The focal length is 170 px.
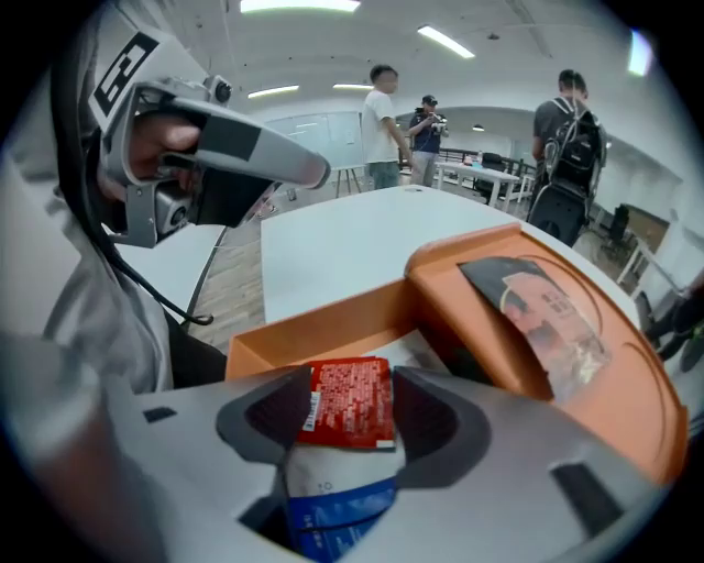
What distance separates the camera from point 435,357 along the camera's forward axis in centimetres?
10.3

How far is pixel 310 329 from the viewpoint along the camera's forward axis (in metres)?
0.105

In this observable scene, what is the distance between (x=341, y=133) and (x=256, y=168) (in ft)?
19.170

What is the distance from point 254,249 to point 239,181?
7.739 ft

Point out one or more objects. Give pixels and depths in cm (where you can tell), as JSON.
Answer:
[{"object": "orange box", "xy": [318, 326], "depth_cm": 10.5}, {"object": "red packet", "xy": [349, 409]}]

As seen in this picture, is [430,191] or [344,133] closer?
[430,191]

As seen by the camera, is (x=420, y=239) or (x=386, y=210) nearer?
(x=420, y=239)

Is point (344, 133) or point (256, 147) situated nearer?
point (256, 147)

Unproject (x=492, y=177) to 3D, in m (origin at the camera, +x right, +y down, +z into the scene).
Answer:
(1.397, -1.096, 1.209)

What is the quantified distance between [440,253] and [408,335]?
6.3 cm

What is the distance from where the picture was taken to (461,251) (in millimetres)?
102

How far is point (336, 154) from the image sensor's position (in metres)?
4.129

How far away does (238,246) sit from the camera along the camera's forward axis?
2.199m

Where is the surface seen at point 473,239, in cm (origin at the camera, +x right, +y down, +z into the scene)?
(8.6, -3.4, 10.3)

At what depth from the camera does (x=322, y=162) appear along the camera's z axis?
0.086 meters

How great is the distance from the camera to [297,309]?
0.171 meters

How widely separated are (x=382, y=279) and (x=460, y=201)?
425 millimetres

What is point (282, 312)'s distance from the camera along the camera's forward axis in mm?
170
